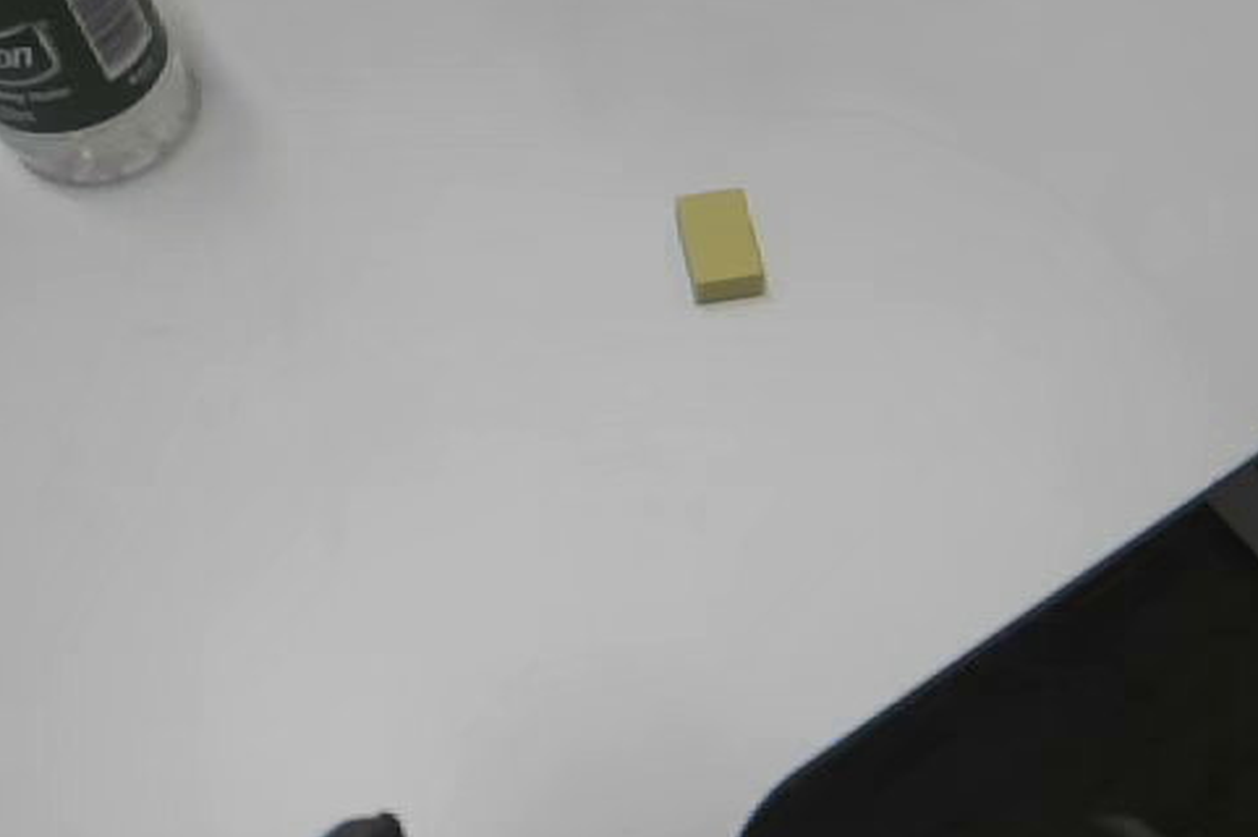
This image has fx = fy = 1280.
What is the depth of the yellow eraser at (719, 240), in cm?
40.3
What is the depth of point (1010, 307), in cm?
38.4
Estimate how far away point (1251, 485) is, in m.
1.10
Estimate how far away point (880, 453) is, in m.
0.36
